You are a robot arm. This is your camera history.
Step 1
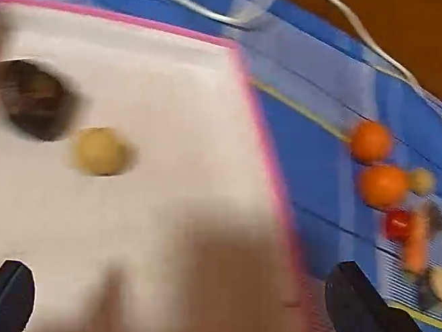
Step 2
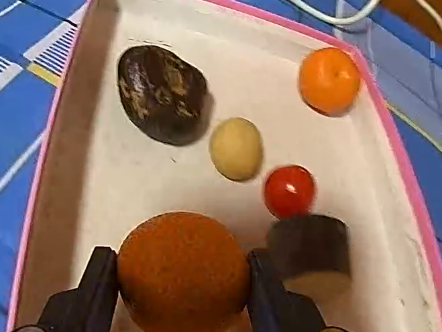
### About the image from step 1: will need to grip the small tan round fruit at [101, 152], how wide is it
0.030 m

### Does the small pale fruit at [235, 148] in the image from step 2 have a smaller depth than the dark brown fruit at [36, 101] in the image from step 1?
yes

